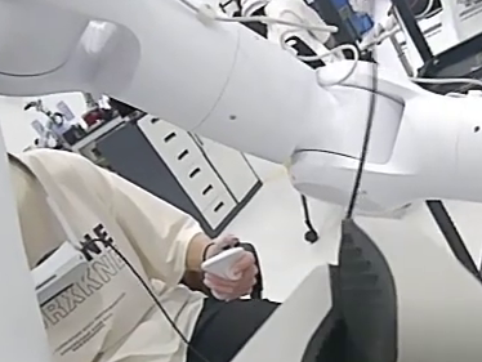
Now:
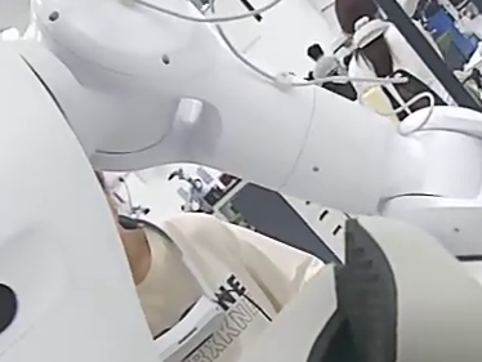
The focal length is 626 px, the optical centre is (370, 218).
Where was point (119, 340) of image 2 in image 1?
out of view
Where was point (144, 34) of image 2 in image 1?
out of view
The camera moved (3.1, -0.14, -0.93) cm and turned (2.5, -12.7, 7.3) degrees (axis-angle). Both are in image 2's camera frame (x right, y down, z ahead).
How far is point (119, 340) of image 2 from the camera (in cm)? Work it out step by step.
Match in image 1: out of view, so can't triangulate
Depth by eye ≈ 32.1 cm
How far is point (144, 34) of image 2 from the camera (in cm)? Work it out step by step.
Match in image 1: out of view, so can't triangulate
Depth by eye ≈ 40.5 cm
